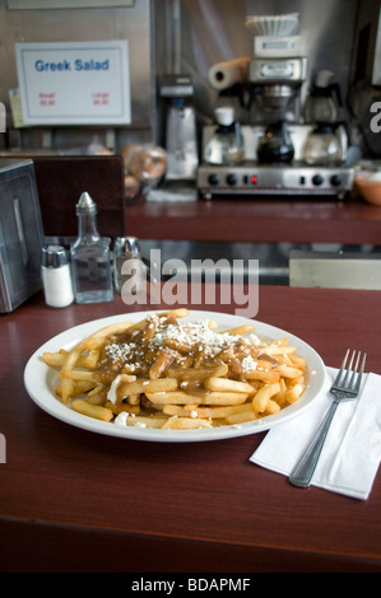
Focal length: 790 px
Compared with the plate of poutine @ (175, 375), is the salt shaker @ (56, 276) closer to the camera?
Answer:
No
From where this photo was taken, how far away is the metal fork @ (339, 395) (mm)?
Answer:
Approximately 808 mm
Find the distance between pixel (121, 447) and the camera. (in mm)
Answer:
Approximately 746 mm
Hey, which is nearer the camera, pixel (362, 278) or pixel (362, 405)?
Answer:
Pixel (362, 405)
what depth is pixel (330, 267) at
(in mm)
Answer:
Approximately 1252 mm
